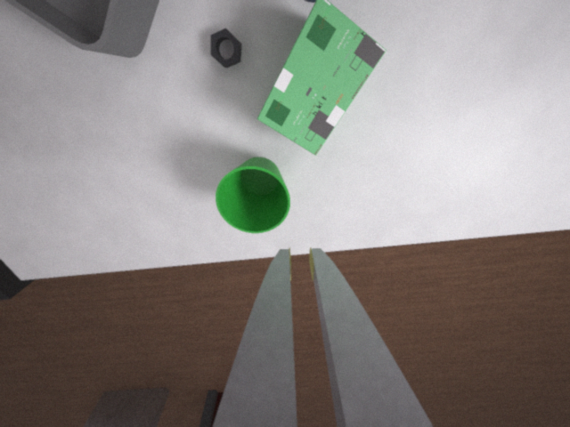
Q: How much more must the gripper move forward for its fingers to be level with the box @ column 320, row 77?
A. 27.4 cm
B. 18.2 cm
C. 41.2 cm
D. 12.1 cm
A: D. 12.1 cm
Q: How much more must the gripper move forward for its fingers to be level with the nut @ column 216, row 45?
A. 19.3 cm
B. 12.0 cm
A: A. 19.3 cm
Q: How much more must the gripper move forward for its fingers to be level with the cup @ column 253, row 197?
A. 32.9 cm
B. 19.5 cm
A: B. 19.5 cm
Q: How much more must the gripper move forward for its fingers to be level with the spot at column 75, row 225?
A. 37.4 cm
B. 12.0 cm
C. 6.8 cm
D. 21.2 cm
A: D. 21.2 cm
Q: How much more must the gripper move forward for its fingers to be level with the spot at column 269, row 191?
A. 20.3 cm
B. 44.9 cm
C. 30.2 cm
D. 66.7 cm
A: A. 20.3 cm
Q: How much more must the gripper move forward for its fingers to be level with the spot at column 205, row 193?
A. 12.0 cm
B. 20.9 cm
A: B. 20.9 cm
